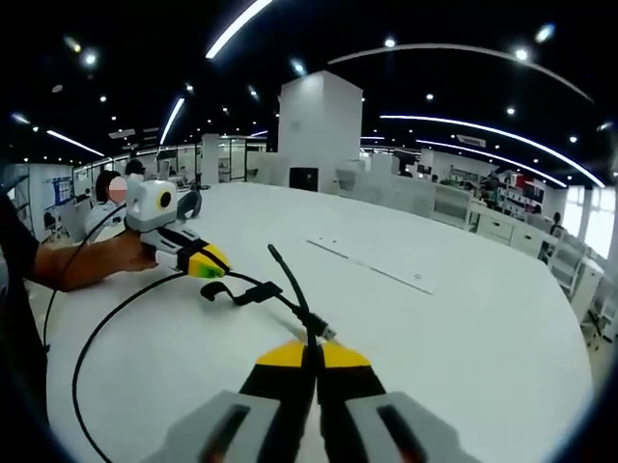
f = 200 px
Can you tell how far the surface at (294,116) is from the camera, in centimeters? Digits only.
283.7
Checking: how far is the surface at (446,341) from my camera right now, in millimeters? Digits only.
191
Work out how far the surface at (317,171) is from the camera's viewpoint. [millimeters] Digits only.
2774
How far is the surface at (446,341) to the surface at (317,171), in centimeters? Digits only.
285.1
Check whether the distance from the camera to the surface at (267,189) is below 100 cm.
No.
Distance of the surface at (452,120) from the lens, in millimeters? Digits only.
3236
